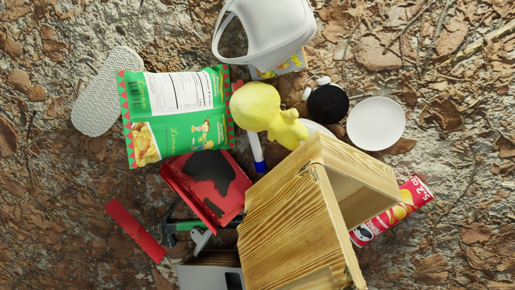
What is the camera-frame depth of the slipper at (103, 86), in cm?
88.5
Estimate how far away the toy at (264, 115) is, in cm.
82.1
